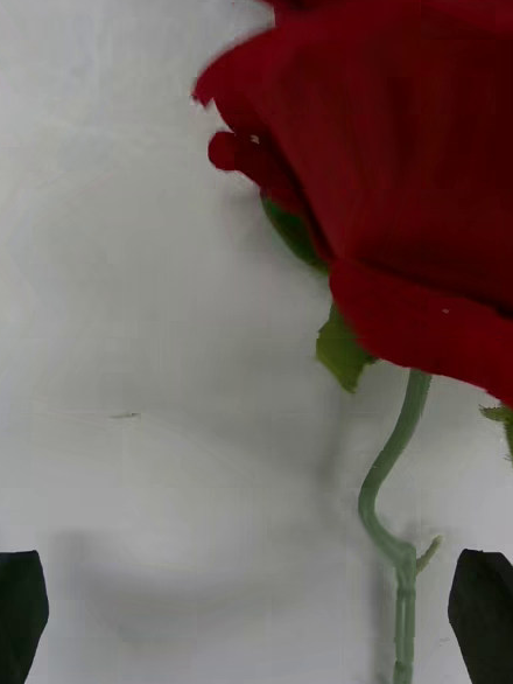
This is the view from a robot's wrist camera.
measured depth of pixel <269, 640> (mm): 135
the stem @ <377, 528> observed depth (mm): 127
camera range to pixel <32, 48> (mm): 91
